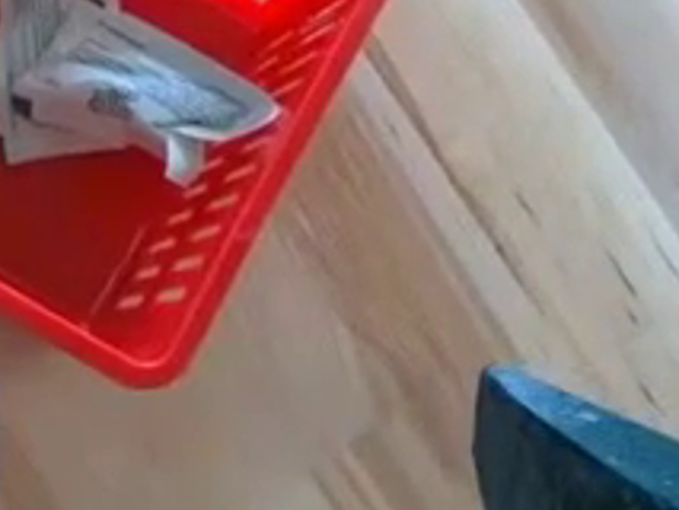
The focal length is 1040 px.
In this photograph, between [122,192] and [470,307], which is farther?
[470,307]

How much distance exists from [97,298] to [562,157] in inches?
4.95

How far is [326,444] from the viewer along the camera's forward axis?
0.242 metres

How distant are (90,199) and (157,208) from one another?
0.051 feet

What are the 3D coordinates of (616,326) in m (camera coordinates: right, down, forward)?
(0.067, 0.018, 0.273)

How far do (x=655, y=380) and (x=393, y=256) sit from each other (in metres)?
0.073

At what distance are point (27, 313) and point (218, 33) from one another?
10.5cm

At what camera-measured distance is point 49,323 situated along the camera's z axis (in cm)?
16.9

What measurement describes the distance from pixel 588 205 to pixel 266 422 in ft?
0.334

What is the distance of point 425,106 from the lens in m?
0.267

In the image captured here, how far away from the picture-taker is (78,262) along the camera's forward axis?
0.745 ft

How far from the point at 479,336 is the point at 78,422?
3.91 inches

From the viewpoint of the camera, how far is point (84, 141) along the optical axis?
0.746 feet

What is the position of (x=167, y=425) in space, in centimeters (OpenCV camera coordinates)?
(-3.9, 3.8, 22.9)

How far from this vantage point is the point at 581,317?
0.271 metres

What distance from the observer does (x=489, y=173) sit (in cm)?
27.0

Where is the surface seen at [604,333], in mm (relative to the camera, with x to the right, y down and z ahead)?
(63, 19, 272)

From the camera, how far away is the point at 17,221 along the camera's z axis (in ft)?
0.735

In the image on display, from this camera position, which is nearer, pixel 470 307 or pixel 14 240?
pixel 14 240

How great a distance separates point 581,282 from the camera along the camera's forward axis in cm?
27.3
